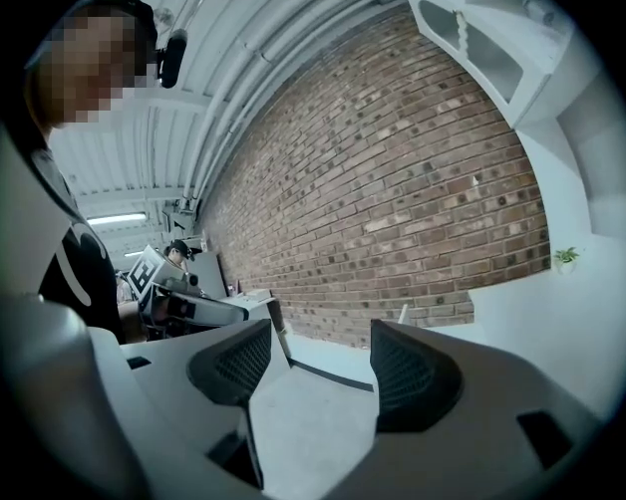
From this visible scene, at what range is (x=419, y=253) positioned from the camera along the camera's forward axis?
0.598 meters

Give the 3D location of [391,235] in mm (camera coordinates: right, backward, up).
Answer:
(373, -670, 69)

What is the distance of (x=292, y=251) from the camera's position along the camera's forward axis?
1.119 metres

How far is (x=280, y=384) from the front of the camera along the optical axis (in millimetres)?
1081

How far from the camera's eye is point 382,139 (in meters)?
0.601

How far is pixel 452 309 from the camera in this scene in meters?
0.519

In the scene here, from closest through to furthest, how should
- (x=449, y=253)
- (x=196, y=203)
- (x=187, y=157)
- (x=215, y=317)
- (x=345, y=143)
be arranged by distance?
1. (x=215, y=317)
2. (x=449, y=253)
3. (x=345, y=143)
4. (x=187, y=157)
5. (x=196, y=203)

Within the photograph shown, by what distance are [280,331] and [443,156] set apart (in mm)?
1757

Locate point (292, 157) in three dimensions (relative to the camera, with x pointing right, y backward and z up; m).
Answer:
(-0.149, -0.978, 0.662)

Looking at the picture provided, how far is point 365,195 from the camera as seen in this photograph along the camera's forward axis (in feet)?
2.347

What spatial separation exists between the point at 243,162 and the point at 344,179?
49.27 inches

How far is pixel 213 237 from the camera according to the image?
2365 mm

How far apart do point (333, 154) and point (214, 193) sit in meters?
2.167

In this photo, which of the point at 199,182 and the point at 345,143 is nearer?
the point at 345,143

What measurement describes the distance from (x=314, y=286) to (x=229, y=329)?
99.3cm

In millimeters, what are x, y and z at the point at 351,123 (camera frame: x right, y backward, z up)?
(210, -672, 703)

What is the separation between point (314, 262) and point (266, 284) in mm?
686

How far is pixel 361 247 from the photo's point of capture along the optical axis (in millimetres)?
777

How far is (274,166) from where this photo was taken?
1109mm

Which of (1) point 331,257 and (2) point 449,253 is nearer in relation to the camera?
(2) point 449,253

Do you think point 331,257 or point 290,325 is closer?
point 331,257

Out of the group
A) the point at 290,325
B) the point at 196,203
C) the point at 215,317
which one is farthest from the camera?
the point at 196,203

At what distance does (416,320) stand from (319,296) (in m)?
0.614
